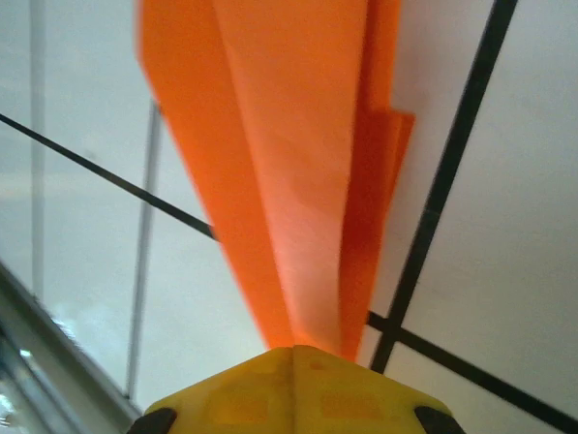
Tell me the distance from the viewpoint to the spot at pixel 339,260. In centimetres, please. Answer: 8.4 centimetres
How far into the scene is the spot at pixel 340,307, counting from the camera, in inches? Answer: 3.4 inches
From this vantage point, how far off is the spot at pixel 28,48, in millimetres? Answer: 190 millimetres
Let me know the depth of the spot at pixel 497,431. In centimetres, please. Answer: 8.0 centimetres
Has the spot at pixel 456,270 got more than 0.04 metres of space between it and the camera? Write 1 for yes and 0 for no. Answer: 1
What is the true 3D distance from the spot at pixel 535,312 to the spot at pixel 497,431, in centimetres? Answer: 2.8 centimetres
